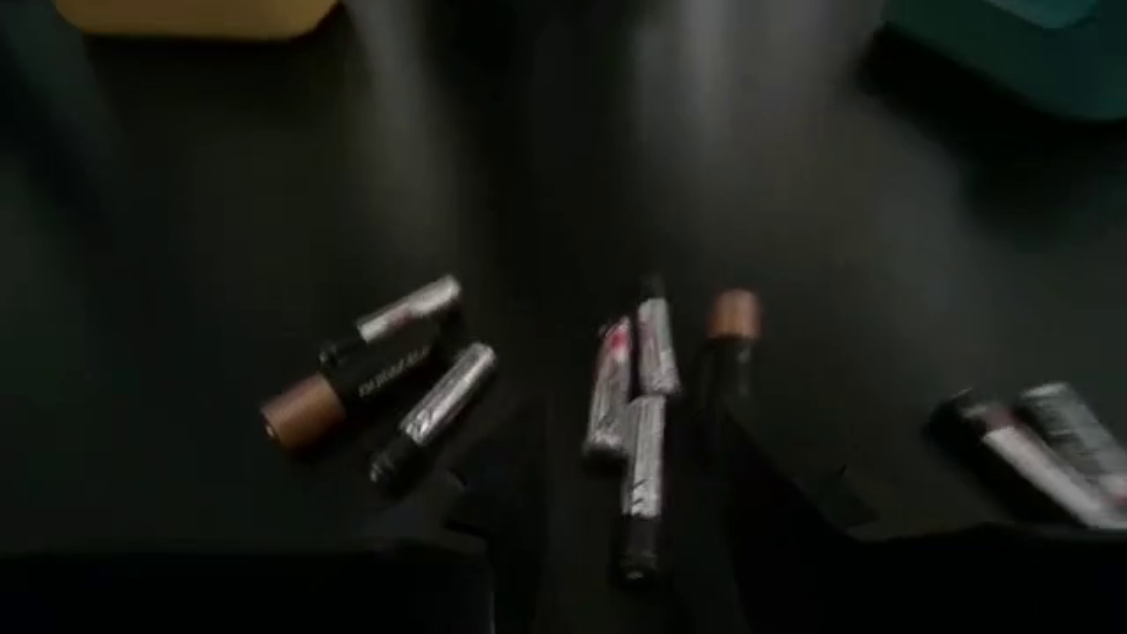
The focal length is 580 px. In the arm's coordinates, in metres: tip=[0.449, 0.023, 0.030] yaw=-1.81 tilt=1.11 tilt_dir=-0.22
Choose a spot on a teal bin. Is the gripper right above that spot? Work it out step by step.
Teal bin: pixel (1043, 44)
Spot straight below the gripper: (619, 491)
Offset right in the image ≈ 0.183 m
Offset up in the image ≈ 0.183 m
Image right, in the arm's axes = (cos(yaw), sin(yaw)) = (cos(-1.81), sin(-1.81)) = (-0.237, -0.972)
Image up, in the arm's axes = (-sin(yaw), cos(yaw)) = (0.972, -0.237)
Move = offset right * image right + offset up * image up = 0.183 * (-0.237, -0.972) + 0.183 * (0.972, -0.237) = (0.135, -0.221) m
Goal = tip + move = (0.449, 0.023) + (0.135, -0.221) = (0.584, -0.198) m
Distance to move = sqrt(0.135^2 + (-0.221)^2) = 0.259 m
Lined up (within 0.02 m)? 0.259 >= 0.02, so no
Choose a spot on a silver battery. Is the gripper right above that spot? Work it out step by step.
Silver battery: pixel (604, 442)
Spot straight below the gripper: (619, 491)
Offset right in the image ≈ -0.003 m
Offset up in the image ≈ 0.013 m
Image right, in the arm's axes = (cos(yaw), sin(yaw)) = (cos(-1.81), sin(-1.81)) = (-0.237, -0.972)
Image up, in the arm's axes = (-sin(yaw), cos(yaw)) = (0.972, -0.237)
Move = offset right * image right + offset up * image up = -0.003 * (-0.237, -0.972) + 0.013 * (0.972, -0.237) = (0.013, 0.000) m
Goal = tip + move = (0.449, 0.023) + (0.013, 0.000) = (0.462, 0.023) m
Distance to move = sqrt(0.013^2 + 0.000^2) = 0.013 m
Lined up (within 0.02 m)? 0.013 < 0.02, so yes
